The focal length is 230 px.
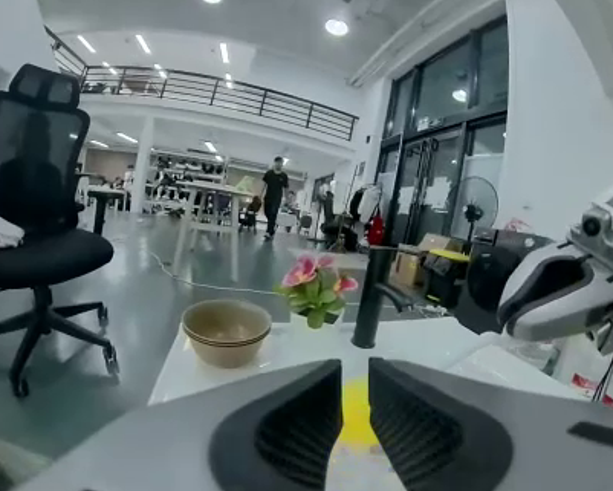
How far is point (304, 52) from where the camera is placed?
4.622 m

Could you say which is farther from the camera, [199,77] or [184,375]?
[199,77]

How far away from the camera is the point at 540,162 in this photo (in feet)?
4.815

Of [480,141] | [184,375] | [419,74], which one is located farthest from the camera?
[419,74]

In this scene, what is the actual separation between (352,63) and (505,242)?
18.536 ft

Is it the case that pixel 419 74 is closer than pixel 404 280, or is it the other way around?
pixel 404 280

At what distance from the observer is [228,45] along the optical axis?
14.451 feet

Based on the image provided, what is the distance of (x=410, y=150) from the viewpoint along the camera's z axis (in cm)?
417.6

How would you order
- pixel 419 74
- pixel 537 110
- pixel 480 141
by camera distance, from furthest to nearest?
pixel 419 74, pixel 480 141, pixel 537 110

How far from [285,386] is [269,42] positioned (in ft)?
21.047

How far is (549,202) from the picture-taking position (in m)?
1.383

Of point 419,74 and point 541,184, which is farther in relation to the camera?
point 419,74

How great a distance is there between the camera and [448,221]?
9.808ft

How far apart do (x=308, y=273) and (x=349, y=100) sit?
21.352 feet

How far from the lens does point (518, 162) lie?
1.711m

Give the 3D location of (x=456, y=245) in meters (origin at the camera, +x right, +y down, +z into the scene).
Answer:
(1.804, -0.002, 2.425)

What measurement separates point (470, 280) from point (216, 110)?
568.4 centimetres

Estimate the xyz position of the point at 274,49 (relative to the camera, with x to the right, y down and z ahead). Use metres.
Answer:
(-0.940, -4.620, 4.599)

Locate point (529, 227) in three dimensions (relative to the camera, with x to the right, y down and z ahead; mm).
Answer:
(2087, -184, 1566)

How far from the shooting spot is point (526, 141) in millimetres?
1607

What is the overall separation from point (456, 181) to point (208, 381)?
148.85 inches

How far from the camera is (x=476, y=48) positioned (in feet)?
7.998

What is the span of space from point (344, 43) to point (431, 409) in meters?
6.176
